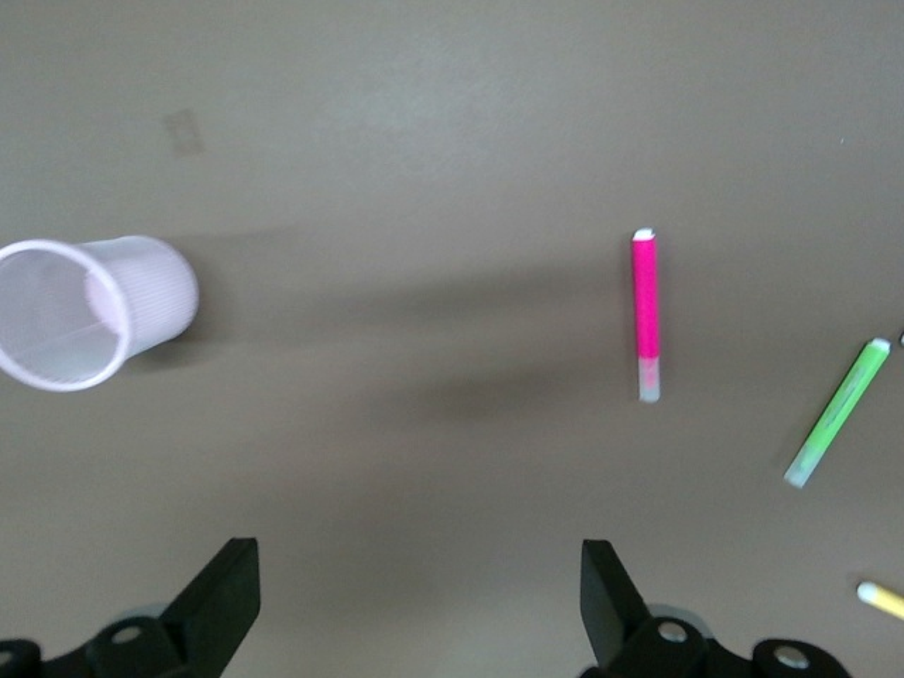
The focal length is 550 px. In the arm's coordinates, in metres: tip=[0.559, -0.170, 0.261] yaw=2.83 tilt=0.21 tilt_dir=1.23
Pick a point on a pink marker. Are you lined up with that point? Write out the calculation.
Pink marker: pixel (644, 239)
Where the gripper would land: (443, 323)
Offset right in the image ≈ 0.146 m
Offset up in the image ≈ 0.061 m
Image right, in the arm's axes = (cos(yaw), sin(yaw)) = (cos(2.83), sin(2.83)) = (-0.952, 0.307)
Image up, in the arm's axes = (-sin(yaw), cos(yaw)) = (-0.307, -0.952)
Move = offset right × image right + offset up × image up = 0.146 × (-0.952, 0.307) + 0.061 × (-0.307, -0.952) = (-0.158, -0.013) m
Goal = tip + move = (0.559, -0.170) + (-0.158, -0.013) = (0.401, -0.183) m
Length of the move = √((-0.158)² + (-0.013)²) = 0.159 m
Lined up (within 0.02 m)? 0.159 ≥ 0.02, so no
